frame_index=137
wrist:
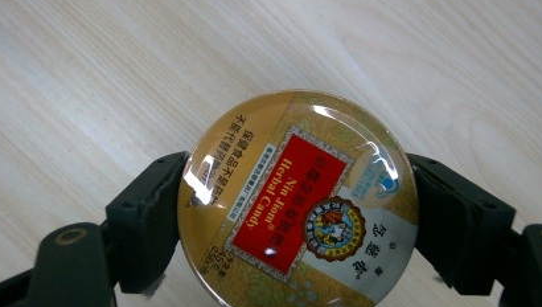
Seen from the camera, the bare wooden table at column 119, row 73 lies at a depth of 148 millimetres.
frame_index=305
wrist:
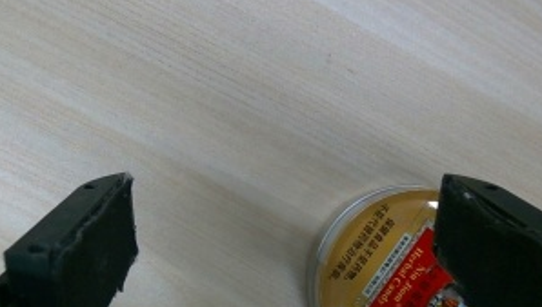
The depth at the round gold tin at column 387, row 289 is 128 millimetres.
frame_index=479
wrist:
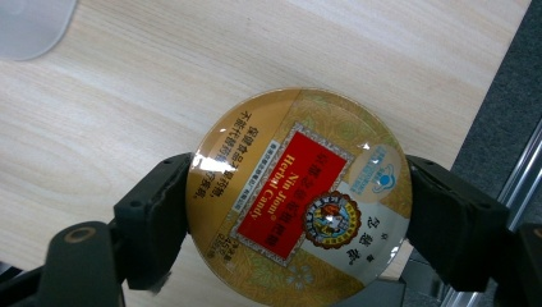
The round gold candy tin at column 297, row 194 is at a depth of 73 millimetres.
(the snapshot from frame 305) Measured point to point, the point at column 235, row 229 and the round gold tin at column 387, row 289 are 57 millimetres apart.
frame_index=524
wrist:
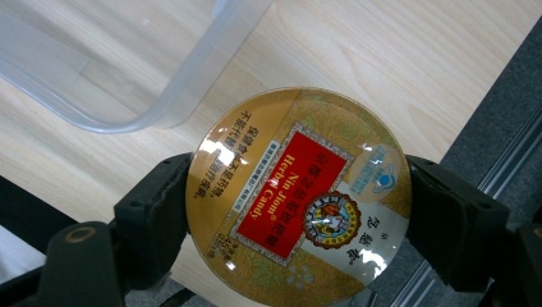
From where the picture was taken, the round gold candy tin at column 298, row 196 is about 72 millimetres away.
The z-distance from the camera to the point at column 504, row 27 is 262 millimetres.
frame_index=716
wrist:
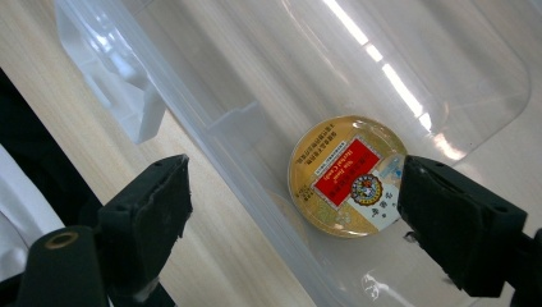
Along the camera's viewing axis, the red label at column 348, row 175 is 155 millimetres out.
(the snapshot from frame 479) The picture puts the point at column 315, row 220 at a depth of 73 millimetres.
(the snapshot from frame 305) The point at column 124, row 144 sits 146 millimetres from the camera.
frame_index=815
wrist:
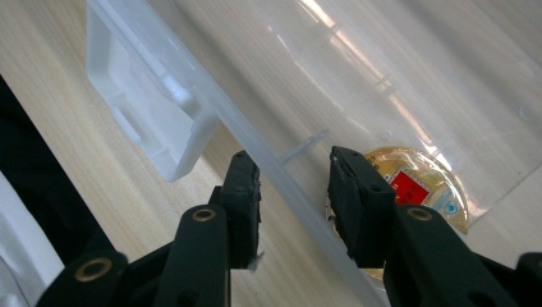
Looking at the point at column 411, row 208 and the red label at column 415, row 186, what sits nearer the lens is the point at column 411, row 208.
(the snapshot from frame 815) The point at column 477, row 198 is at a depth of 167 millimetres.
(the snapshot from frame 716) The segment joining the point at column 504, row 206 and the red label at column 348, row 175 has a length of 93 millimetres.
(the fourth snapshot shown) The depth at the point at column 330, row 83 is 249 millimetres.
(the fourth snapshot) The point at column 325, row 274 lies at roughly 75 millimetres from the camera.
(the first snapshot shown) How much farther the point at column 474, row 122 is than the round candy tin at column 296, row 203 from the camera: 92 millimetres.
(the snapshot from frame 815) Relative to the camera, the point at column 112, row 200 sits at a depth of 174 millimetres.
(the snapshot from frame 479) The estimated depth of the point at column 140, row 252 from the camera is 63 millimetres.
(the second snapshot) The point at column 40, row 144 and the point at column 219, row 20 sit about 82 millimetres from each other.
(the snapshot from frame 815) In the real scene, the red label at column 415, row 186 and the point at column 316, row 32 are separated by 115 millimetres, point to point.
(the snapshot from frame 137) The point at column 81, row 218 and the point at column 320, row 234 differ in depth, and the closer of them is the point at column 320, row 234.
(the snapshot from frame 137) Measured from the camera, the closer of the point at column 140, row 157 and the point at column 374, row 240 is the point at column 374, row 240.
